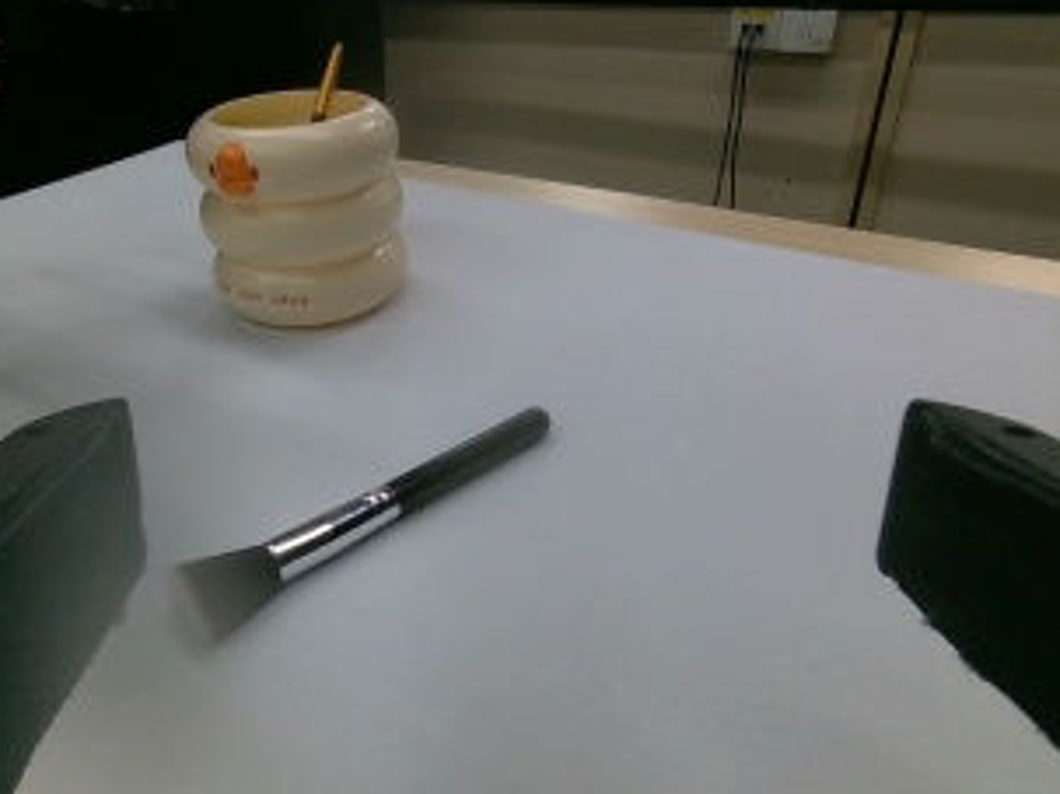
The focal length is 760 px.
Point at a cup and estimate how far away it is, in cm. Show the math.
Pixel: (299, 218)
Edges: (201, 214), (400, 202)
Size in the image = sqrt((400 - 201)^2 + (214 - 202)^2) = 199 px
Actual size: about 9.6 cm
Distance = focal length * actual size / size in the image = 760 * 9.6 / 199 = 36.7 cm
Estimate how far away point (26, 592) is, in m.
0.065
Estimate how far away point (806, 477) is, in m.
0.266
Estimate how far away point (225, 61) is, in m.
1.217
